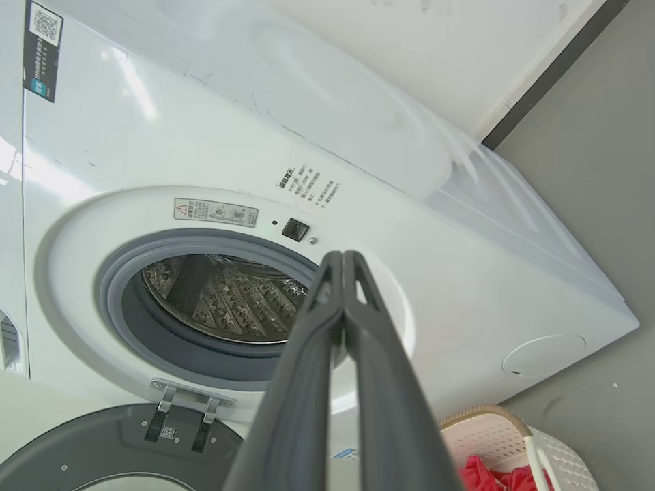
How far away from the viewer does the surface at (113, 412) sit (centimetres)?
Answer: Roughly 53.2 cm
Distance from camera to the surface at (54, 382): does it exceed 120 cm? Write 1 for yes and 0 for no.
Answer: 0
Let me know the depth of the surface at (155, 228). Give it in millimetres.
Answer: Roughly 360 mm
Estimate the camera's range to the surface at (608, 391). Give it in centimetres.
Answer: Roughly 44.4 cm
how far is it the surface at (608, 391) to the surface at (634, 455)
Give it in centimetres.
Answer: Roughly 8.1 cm
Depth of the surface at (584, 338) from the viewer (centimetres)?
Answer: Roughly 43.4 cm
